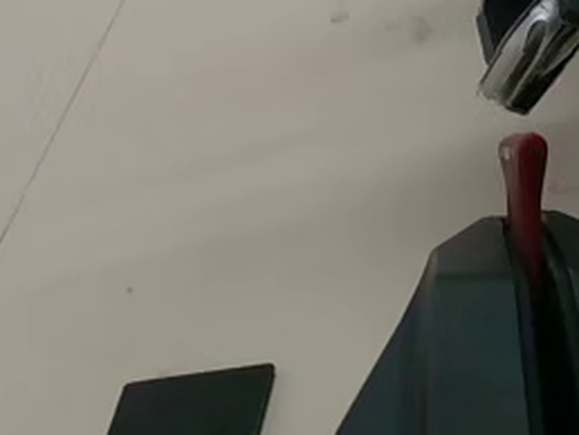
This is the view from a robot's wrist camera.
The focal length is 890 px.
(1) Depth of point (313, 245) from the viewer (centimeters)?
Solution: 33.3 cm.
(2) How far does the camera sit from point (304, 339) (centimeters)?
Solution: 30.2 cm.
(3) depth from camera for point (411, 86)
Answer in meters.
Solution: 0.374 m.
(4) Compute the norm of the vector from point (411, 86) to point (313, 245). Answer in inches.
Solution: 3.5 in.
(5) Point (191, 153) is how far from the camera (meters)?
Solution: 0.416 m.
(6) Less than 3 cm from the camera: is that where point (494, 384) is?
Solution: No.
